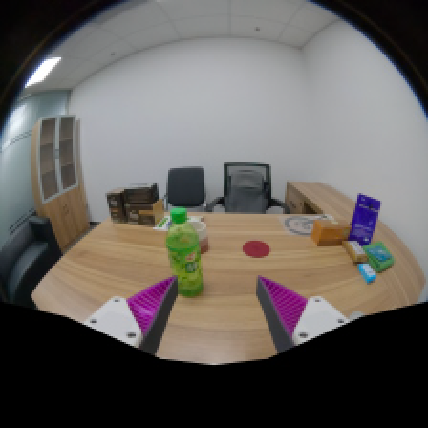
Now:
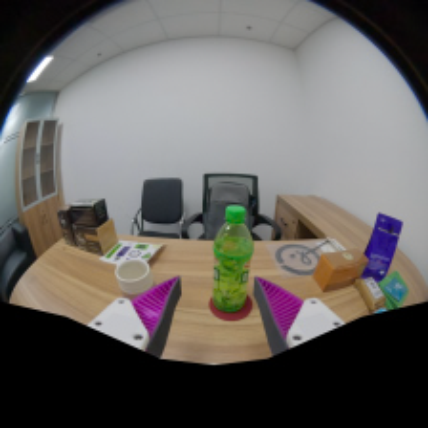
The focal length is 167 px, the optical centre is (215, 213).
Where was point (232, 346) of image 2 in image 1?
[259, 270]
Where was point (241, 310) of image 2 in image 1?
[263, 251]
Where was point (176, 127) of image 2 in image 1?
[196, 121]
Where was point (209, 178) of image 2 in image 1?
[228, 167]
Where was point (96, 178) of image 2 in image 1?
[120, 169]
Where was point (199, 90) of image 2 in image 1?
[215, 88]
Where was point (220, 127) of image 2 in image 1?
[236, 121]
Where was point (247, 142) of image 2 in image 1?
[260, 134]
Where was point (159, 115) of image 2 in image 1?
[179, 111]
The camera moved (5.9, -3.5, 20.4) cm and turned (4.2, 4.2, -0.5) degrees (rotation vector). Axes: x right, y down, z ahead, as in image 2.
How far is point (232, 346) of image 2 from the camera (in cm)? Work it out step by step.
Same point in image 1: (259, 270)
Lens distortion: too large to triangulate
Estimated depth ≈ 20.6 cm
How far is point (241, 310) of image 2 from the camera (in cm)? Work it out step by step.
Same point in image 1: (263, 251)
Lens distortion: too large to triangulate
Estimated depth ≈ 28.4 cm
